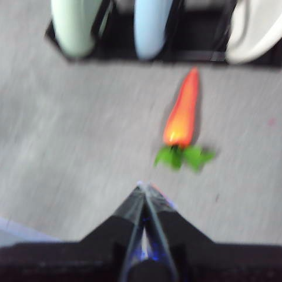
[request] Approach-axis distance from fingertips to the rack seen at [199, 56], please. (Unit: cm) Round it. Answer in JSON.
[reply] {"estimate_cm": 33}
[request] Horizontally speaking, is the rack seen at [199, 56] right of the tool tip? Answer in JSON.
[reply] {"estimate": true}
